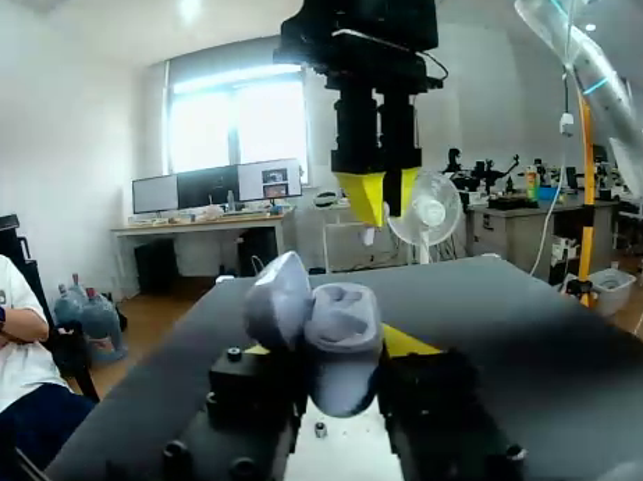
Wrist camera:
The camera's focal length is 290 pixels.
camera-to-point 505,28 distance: 213 cm
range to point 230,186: 252 cm
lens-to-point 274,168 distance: 250 cm
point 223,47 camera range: 256 cm
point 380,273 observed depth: 64 cm
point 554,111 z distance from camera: 226 cm
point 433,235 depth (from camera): 114 cm
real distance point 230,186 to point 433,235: 193 cm
